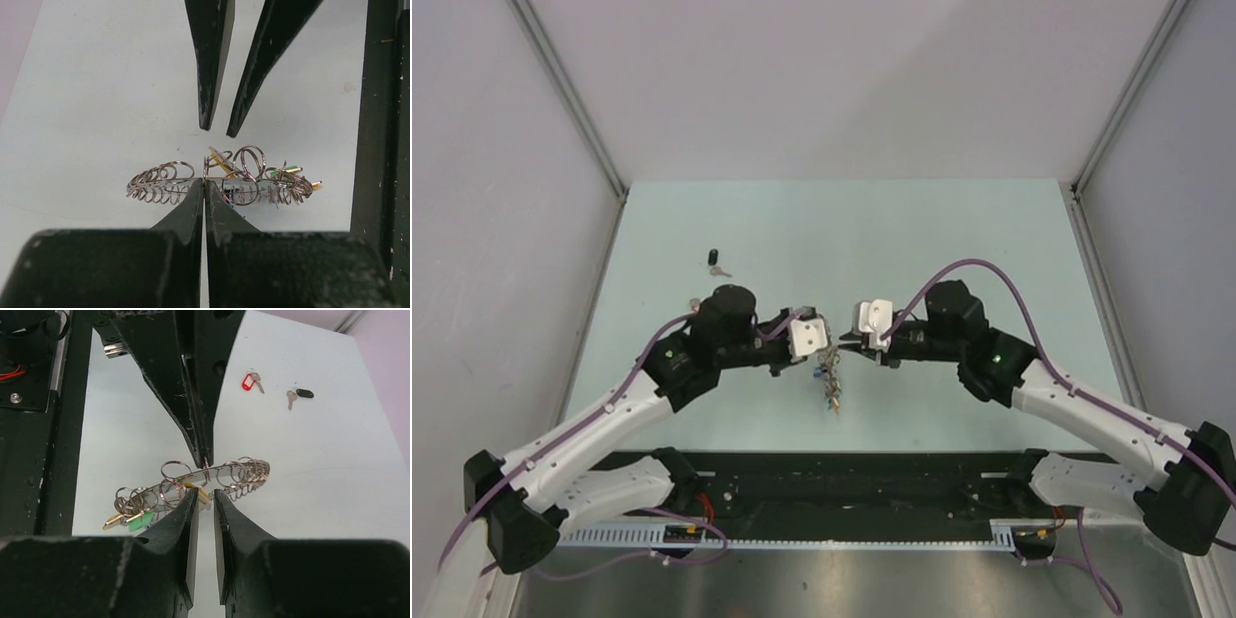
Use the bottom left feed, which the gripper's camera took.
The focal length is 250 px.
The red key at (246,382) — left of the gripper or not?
Nope.
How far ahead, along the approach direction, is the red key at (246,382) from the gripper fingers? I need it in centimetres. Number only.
38.5
